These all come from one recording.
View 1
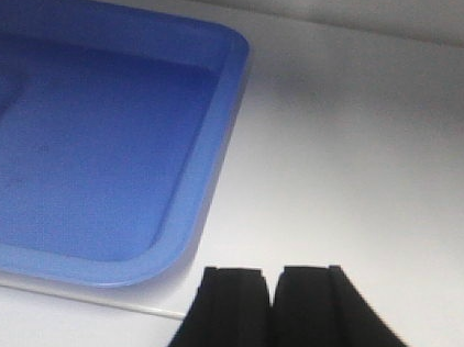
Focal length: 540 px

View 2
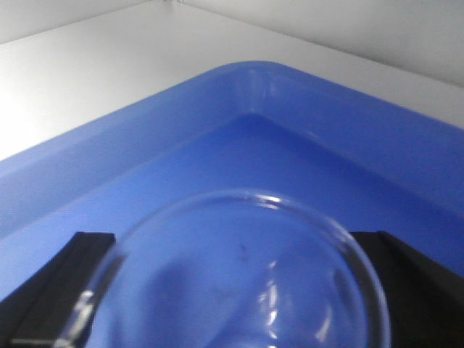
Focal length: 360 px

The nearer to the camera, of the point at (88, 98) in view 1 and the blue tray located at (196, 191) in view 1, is the blue tray located at (196, 191) in view 1.
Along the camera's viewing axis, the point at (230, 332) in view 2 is 14.3 cm out.
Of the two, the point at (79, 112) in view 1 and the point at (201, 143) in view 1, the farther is the point at (79, 112) in view 1.
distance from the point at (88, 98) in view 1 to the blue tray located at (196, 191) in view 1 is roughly 13.6 cm
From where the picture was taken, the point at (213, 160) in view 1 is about 31.9 cm away.
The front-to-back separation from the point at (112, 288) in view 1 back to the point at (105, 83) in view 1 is 12.4 cm.
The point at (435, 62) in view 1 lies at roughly 48.3 cm from the camera.
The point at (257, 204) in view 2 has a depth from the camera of 20.7 cm.
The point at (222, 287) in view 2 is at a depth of 15.6 cm.
